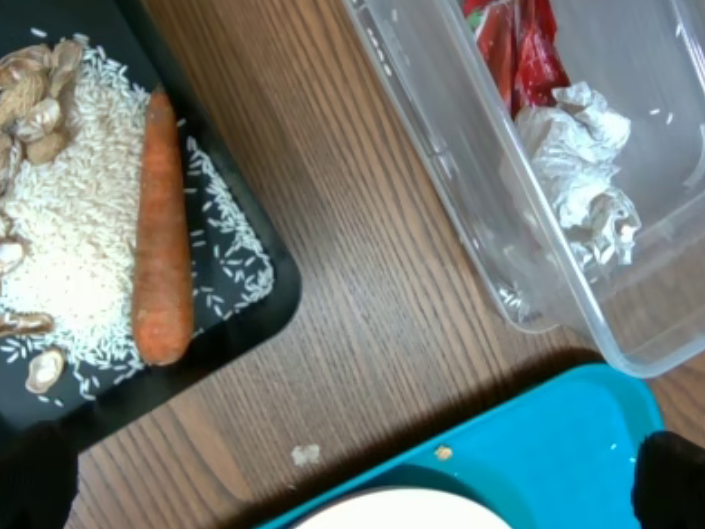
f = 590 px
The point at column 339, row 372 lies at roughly 32.3 centimeters from the camera.
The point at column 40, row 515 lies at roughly 8.7 centimeters from the camera.
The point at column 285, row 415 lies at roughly 32.0 centimeters from the camera.
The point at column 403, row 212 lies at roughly 31.7 centimeters from the camera.
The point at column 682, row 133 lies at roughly 34.0 centimeters from the camera.
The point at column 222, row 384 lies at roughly 31.0 centimeters from the camera.
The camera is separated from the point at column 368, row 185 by 31.1 centimeters.
